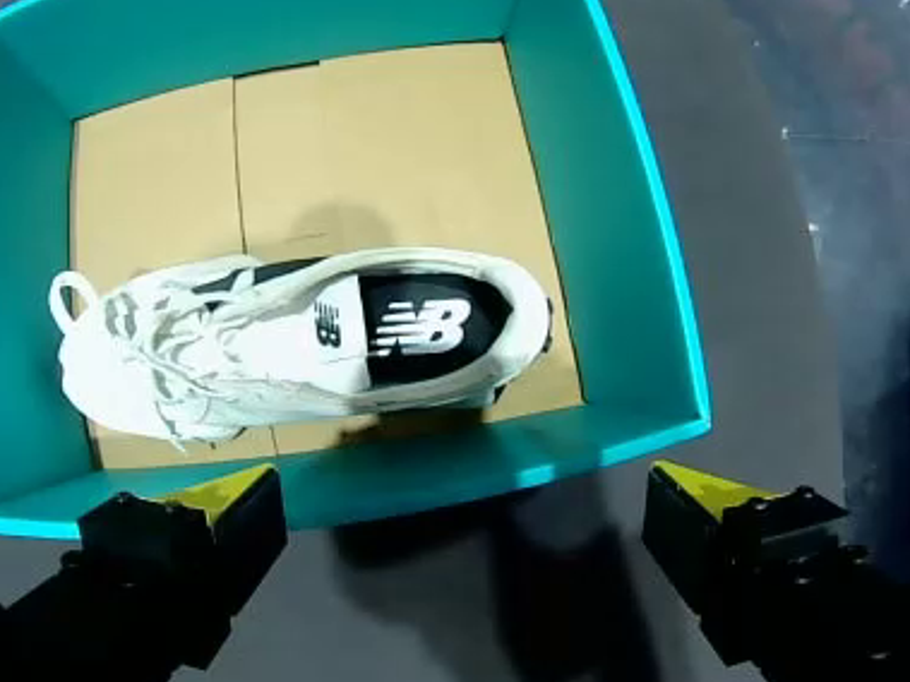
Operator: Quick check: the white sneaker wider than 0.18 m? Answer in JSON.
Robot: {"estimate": false}
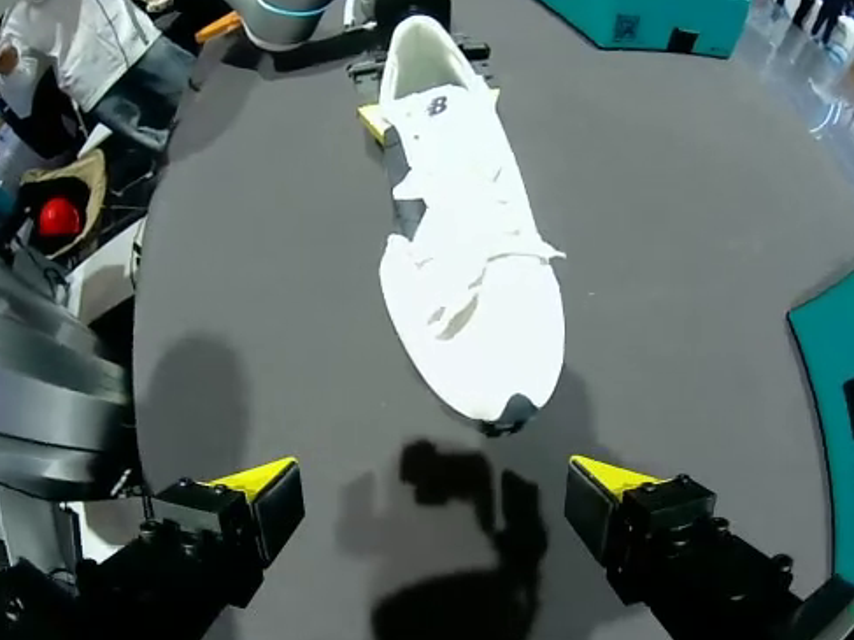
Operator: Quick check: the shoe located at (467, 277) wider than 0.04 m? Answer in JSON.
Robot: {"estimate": true}
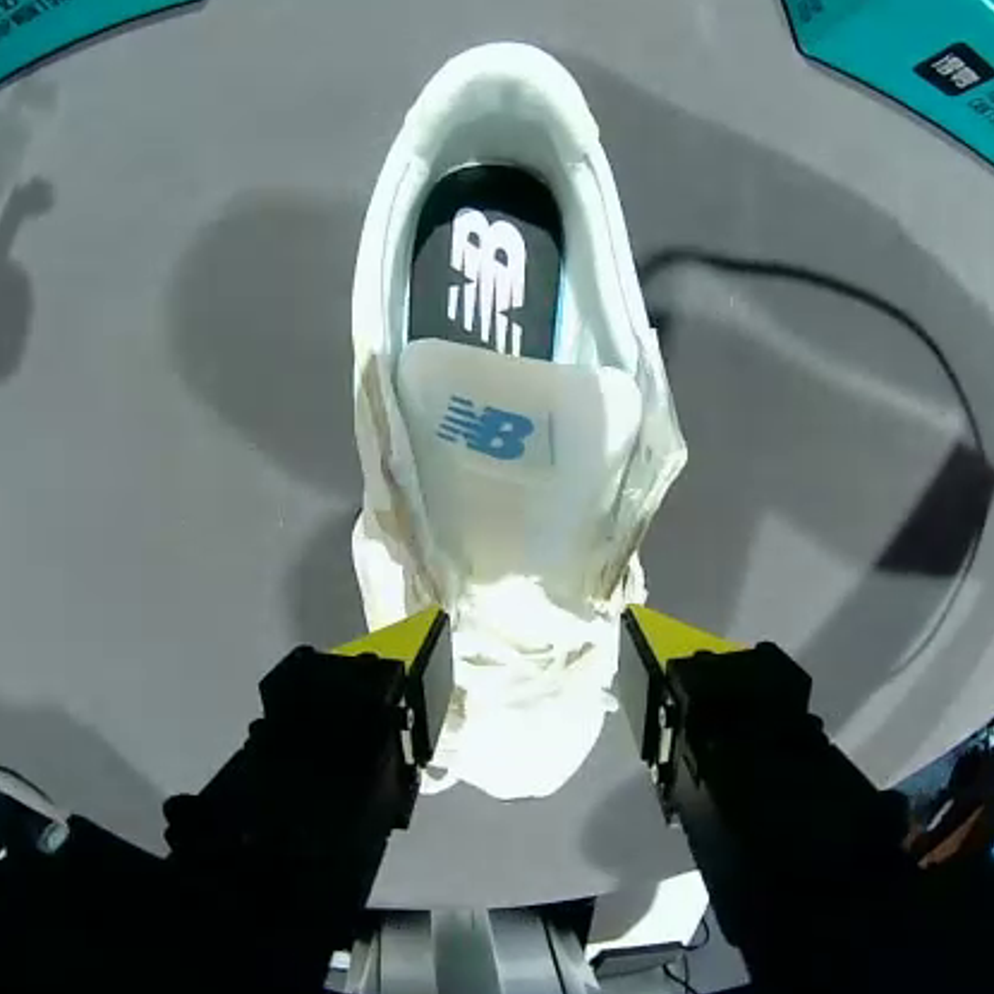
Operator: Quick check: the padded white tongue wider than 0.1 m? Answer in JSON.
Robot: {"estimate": false}
